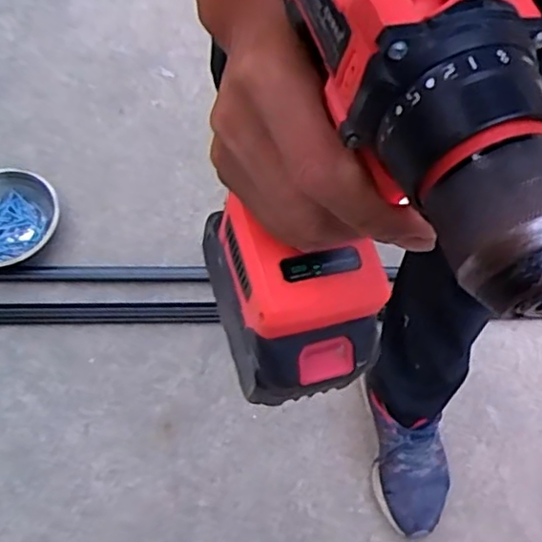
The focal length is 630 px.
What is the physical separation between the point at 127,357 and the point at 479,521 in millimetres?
604

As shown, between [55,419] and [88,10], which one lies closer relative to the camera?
[55,419]

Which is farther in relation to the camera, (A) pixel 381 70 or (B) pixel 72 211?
(B) pixel 72 211

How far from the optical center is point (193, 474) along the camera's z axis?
0.954m

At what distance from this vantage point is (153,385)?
3.313 ft

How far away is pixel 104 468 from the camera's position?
0.947 meters

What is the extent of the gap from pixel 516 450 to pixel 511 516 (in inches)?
3.98

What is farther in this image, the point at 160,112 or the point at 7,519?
the point at 160,112

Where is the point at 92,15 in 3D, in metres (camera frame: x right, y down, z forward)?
(-0.386, -0.554, 1.391)

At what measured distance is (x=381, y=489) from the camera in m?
0.915

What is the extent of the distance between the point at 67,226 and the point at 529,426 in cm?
84.8

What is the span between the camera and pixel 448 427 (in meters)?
0.982

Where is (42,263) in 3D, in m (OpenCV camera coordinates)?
(-0.385, -0.012, 1.087)

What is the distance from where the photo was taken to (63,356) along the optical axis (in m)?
1.028

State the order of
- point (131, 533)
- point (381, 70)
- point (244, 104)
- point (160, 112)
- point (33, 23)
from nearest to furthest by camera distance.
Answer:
point (381, 70) < point (244, 104) < point (131, 533) < point (160, 112) < point (33, 23)

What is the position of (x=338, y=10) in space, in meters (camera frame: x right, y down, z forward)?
(0.020, -0.076, 0.183)

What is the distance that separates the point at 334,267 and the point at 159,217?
0.857 m

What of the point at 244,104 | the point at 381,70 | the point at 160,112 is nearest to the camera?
the point at 381,70

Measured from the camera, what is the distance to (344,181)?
8.33 inches

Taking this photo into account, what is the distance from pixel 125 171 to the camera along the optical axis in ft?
3.889

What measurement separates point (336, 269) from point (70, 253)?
876 millimetres

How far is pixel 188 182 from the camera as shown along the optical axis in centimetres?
115.1

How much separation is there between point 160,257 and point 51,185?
9.46 inches
